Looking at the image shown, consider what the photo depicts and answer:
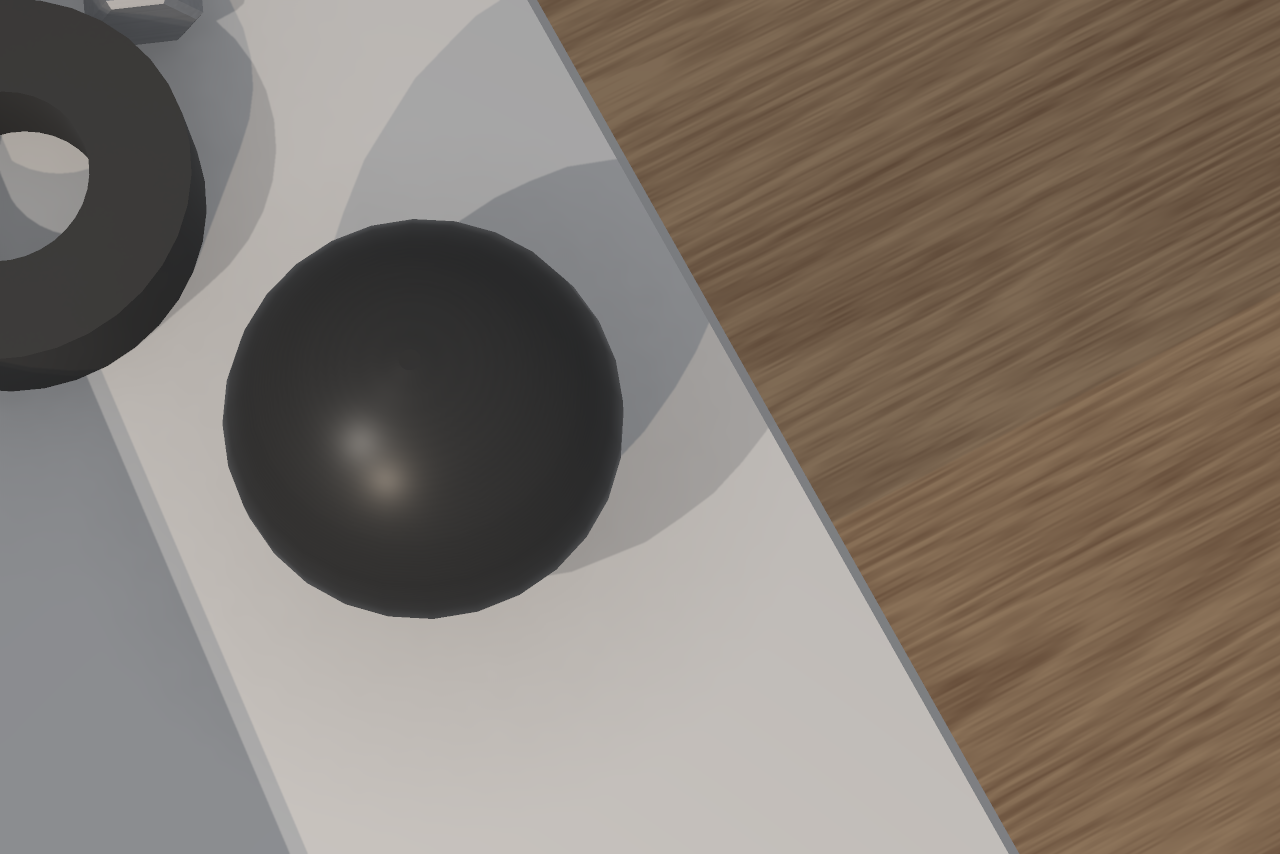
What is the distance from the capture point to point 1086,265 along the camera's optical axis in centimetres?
150.6

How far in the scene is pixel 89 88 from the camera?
0.526 metres

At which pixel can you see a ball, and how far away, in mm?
(423, 419), 460 mm

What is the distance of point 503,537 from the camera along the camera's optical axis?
1.542 ft

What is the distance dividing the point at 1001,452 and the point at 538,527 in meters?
1.024

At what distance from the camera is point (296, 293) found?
1.561 ft

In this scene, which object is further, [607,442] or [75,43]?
[75,43]

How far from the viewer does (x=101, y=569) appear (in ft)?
1.709

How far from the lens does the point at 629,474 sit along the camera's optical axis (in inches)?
20.70

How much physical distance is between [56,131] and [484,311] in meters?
0.115

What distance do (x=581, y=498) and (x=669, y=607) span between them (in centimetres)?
4.8

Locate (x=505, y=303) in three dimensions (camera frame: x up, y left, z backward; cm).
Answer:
(2.0, 2.1, -47.0)

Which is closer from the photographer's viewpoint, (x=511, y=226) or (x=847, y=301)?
(x=511, y=226)

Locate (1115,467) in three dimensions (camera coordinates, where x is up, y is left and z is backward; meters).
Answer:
(-0.020, -0.238, -1.476)

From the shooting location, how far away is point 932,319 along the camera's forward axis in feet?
4.914

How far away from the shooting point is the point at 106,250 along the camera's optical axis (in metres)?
0.517

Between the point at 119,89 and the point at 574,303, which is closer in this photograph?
the point at 574,303

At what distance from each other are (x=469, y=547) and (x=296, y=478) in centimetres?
2.9
